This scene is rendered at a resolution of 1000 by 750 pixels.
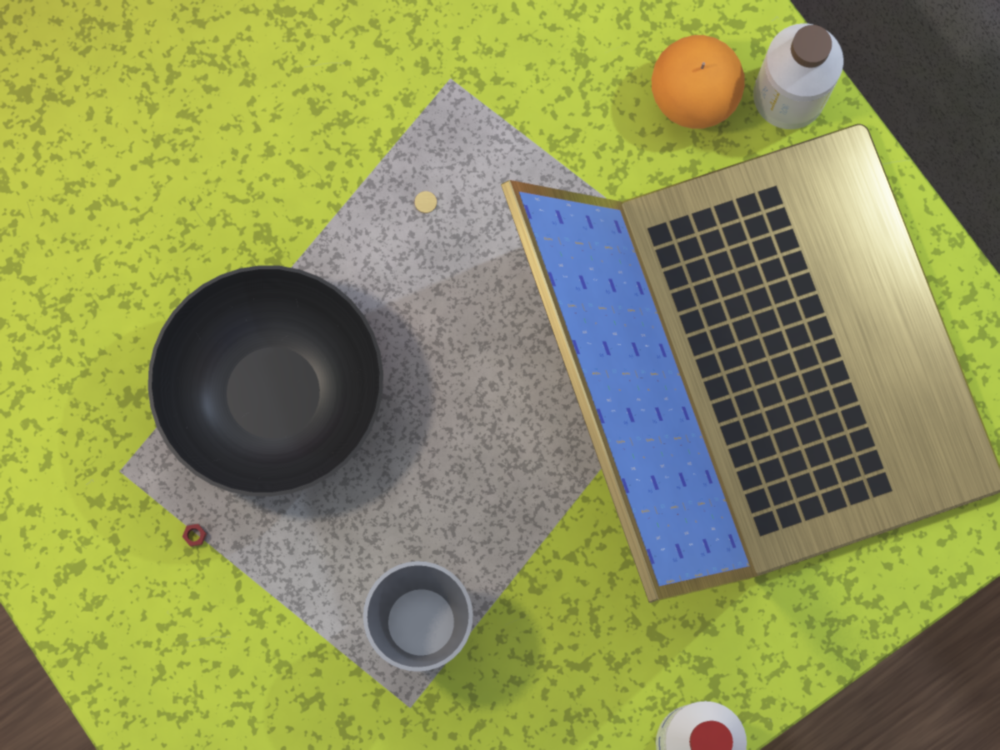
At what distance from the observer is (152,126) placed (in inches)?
65.81

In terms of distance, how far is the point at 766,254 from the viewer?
1.64m

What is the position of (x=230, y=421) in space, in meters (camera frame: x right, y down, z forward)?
(-0.214, 0.037, 1.621)

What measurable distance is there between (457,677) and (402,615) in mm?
65

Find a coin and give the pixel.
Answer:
(425, 202)

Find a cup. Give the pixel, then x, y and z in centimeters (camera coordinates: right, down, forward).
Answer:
[417,616], at (-6.4, 18.8, 159.4)

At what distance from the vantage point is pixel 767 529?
1.60m

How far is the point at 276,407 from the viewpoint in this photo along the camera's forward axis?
63.95 inches

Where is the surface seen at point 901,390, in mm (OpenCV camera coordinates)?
(319, 12, 1621)

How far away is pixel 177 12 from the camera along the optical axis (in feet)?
5.54

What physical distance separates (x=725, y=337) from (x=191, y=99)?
478 mm

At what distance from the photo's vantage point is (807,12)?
6.961 feet

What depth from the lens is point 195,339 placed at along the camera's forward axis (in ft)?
5.29

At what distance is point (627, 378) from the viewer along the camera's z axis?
1.52 metres

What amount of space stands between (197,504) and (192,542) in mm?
32

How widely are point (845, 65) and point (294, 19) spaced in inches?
26.86
